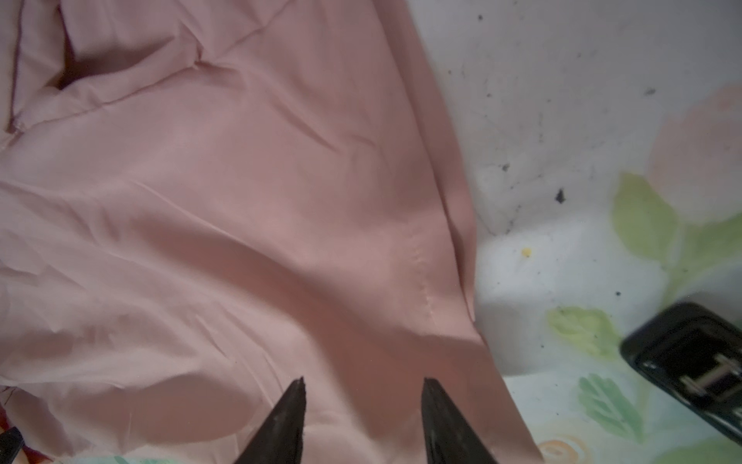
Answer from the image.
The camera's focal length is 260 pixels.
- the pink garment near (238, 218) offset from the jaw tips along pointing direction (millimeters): 72
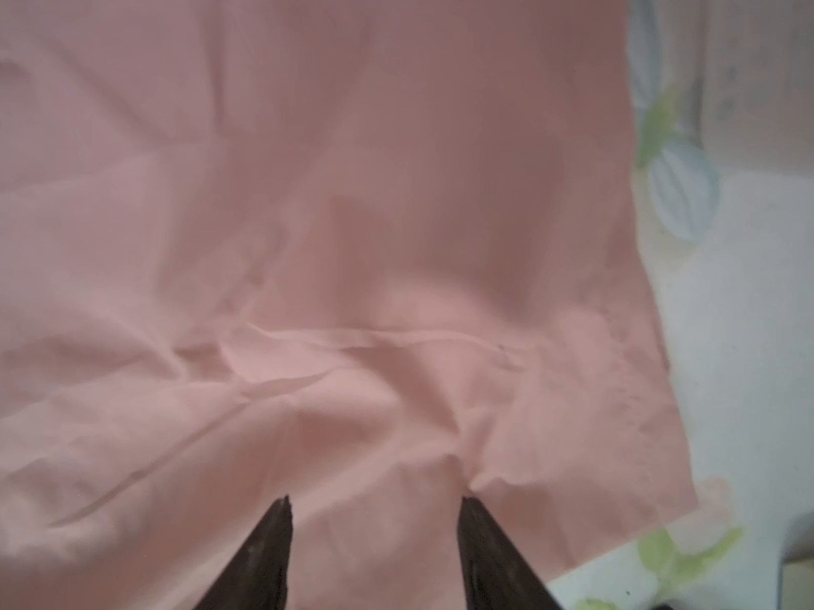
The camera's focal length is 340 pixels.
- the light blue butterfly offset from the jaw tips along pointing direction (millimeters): 100
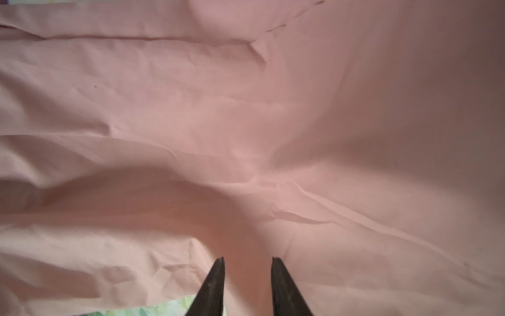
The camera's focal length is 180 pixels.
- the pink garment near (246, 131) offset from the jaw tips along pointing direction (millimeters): 103
